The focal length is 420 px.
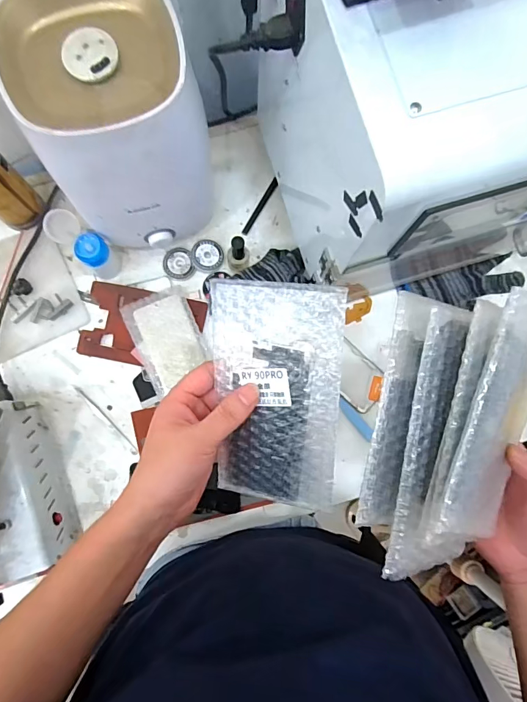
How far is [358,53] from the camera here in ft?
1.021

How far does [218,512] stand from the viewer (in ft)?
1.851

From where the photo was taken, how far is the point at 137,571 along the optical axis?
0.309 m

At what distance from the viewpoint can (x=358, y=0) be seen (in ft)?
1.035

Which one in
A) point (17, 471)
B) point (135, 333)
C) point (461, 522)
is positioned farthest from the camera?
point (135, 333)

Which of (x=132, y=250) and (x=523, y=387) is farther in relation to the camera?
(x=132, y=250)

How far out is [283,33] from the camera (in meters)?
0.383

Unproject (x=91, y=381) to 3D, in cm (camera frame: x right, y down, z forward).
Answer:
(-24.8, 4.5, 59.6)

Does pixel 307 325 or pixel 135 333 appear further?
pixel 135 333

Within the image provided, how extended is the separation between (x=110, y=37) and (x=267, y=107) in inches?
9.99

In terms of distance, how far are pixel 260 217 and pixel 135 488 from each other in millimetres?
468

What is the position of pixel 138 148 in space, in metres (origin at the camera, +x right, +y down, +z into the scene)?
(-0.122, -0.196, 0.416)

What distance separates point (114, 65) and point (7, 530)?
50.7 centimetres

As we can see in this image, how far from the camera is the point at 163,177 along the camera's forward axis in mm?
471

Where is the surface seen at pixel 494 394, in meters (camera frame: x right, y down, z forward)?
(0.154, 0.030, 0.277)

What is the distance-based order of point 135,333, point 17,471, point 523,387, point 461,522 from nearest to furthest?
1. point 461,522
2. point 523,387
3. point 17,471
4. point 135,333

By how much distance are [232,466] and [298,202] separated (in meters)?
0.410

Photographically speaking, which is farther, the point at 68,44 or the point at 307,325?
the point at 68,44

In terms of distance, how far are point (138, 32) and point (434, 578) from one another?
1.361 meters

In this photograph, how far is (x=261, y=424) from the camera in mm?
325

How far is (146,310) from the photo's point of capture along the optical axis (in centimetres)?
59.3

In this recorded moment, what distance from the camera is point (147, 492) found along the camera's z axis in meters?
0.295

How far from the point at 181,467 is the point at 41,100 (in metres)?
0.343
